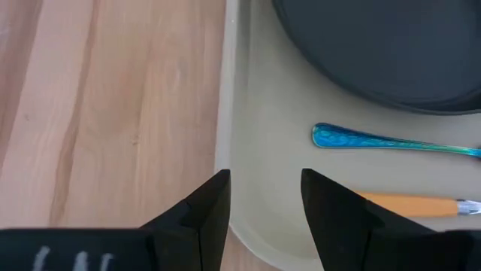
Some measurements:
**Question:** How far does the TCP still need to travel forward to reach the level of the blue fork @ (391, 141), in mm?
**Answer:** Roughly 84 mm

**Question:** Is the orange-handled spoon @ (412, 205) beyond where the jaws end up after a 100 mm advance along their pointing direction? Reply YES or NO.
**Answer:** NO

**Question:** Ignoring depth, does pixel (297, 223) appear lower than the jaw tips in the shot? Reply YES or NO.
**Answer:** YES

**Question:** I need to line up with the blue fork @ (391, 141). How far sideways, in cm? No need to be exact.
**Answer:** Right by 11 cm

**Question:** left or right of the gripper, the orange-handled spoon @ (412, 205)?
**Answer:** Right

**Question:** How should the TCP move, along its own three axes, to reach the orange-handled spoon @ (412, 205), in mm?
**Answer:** Right by 116 mm, down by 54 mm, forward by 52 mm

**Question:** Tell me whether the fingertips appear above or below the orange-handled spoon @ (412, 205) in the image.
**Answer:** Above

